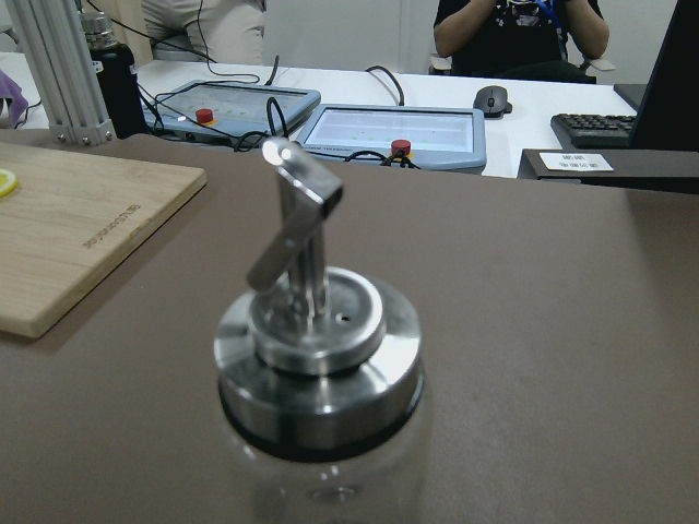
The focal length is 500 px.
Operator: quick check: pixel x=508, y=85 or pixel x=656, y=352 closer to cam?
Robot: That would be pixel x=656, y=352.
Operator: Tell me the distance between the camera and pixel x=436, y=462.
Robot: About 27.2 centimeters from the camera.
Operator: What's the distance to pixel x=179, y=406 from the camera position?
Robot: 30.2 centimeters or so.
Operator: Tell me the distance from the viewpoint to pixel x=419, y=50.
Robot: Looks like 230.1 centimeters.
